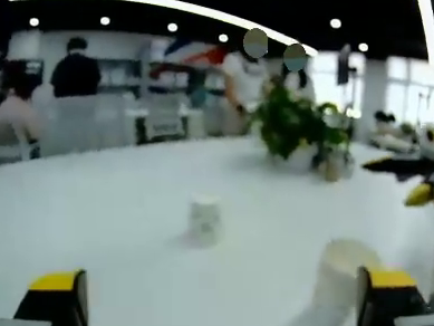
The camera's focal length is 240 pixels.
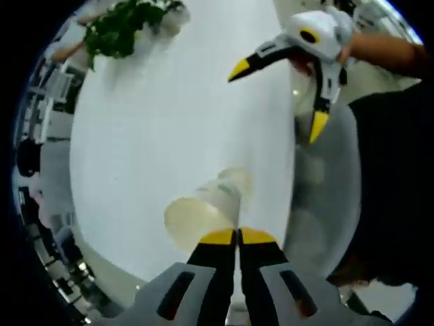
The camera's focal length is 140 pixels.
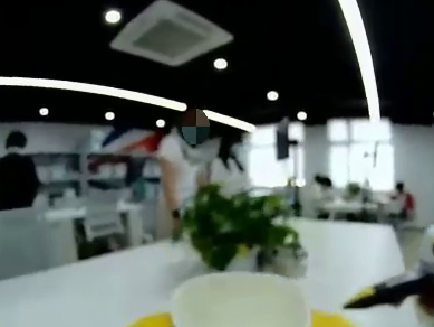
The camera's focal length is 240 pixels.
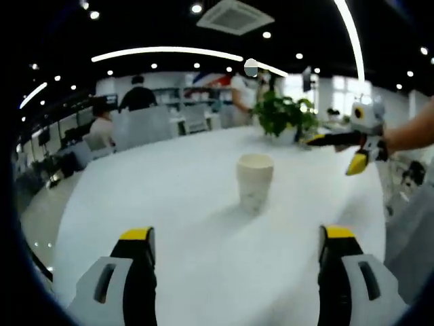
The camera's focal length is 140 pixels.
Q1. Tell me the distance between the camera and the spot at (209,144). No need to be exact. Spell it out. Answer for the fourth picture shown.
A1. eight hundred millimetres

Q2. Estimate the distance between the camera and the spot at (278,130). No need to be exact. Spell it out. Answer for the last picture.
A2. seven hundred seventeen millimetres

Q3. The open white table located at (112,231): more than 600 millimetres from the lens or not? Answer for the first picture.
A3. no

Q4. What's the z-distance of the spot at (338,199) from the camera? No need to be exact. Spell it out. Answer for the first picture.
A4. six hundred thirty-four millimetres

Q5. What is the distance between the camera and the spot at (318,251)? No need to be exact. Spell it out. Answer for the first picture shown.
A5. three hundred ninety-two millimetres

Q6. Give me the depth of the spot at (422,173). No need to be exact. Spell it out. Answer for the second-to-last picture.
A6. three thousand seven hundred fourteen millimetres

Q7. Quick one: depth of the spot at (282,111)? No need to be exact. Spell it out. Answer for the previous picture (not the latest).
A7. five thousand five hundred fifty-seven millimetres

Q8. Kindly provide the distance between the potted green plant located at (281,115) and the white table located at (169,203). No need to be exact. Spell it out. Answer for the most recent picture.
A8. six hundred twenty-four millimetres

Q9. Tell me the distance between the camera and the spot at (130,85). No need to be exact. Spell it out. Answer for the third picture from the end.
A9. three hundred ninety millimetres

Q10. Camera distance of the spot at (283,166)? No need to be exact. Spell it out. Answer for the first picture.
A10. nine hundred nine millimetres

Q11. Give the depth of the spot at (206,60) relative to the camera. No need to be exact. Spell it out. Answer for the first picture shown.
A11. five thousand seven hundred four millimetres

